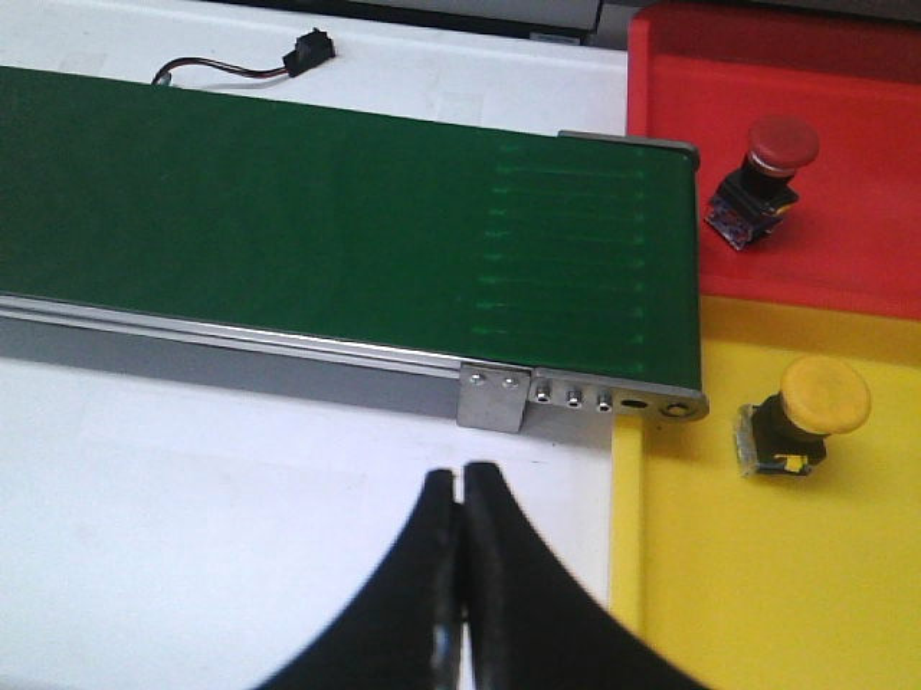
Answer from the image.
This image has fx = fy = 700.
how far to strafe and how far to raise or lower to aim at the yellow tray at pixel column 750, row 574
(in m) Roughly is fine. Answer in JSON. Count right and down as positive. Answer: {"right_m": 0.14, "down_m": 0.16}
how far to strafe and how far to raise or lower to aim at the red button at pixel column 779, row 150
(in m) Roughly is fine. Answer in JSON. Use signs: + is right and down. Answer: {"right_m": 0.17, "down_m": -0.03}
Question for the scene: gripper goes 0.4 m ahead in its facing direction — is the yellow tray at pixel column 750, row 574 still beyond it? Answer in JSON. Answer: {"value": false}
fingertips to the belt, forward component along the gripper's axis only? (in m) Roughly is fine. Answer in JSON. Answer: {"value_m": 0.26}
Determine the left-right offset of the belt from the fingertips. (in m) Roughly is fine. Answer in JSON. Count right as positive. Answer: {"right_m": -0.06}
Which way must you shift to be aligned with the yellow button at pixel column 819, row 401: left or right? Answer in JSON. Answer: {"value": "right"}
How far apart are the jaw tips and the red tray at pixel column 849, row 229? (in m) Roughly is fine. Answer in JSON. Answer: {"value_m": 0.43}
